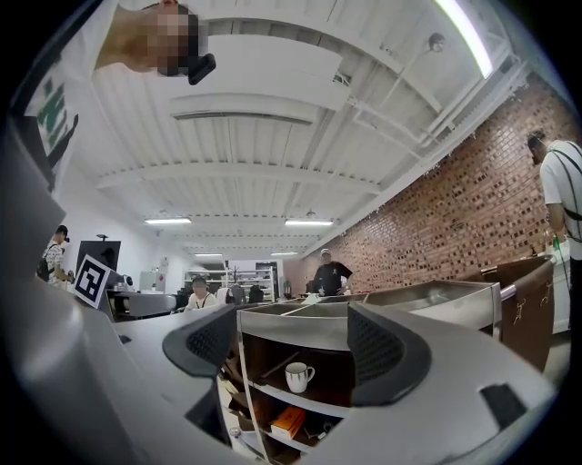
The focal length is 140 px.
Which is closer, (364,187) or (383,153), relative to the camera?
(383,153)

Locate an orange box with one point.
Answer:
[288, 420]

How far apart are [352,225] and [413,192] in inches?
71.47

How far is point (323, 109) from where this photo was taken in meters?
1.254

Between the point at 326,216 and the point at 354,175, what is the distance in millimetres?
1644

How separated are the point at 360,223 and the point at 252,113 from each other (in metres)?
3.210

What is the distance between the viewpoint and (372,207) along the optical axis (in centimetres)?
282.8

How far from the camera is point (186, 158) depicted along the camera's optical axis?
1.602 meters

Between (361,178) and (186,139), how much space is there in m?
3.007

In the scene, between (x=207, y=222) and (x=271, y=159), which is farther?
(x=207, y=222)

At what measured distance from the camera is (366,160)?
6.666 feet

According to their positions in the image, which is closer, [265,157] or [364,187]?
[265,157]

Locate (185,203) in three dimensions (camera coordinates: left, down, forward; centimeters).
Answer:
(245.4, -67.0, 259.4)

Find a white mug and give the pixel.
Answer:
(298, 374)

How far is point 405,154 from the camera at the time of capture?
1820mm

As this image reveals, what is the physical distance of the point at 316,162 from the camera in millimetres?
2060

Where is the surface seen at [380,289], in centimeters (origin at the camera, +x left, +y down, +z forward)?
(-188.3, 121.3, 256.6)

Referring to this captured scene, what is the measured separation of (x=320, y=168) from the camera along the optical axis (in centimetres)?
219.9

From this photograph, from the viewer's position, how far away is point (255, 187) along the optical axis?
2483 mm
